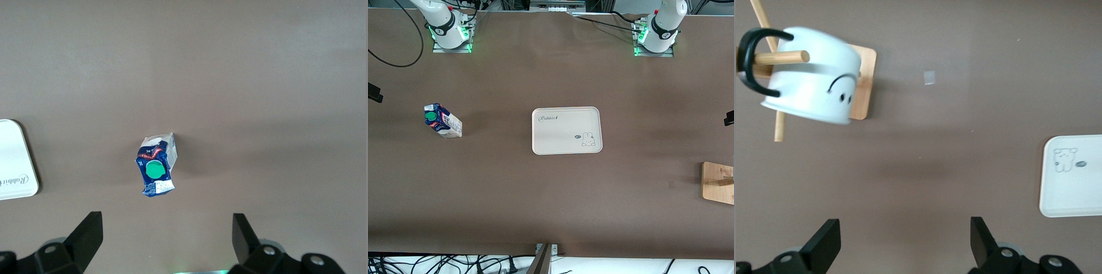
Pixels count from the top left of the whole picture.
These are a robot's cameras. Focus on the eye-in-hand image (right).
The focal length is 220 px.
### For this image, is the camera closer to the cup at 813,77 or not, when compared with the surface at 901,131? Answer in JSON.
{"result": true}

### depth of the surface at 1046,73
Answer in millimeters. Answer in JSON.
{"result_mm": 511}

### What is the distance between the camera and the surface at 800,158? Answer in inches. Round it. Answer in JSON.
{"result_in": 21}

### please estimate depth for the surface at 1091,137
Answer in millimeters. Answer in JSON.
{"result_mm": 542}

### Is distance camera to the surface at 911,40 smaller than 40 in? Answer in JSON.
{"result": true}

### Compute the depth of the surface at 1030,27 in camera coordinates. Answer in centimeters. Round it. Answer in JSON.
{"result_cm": 49}

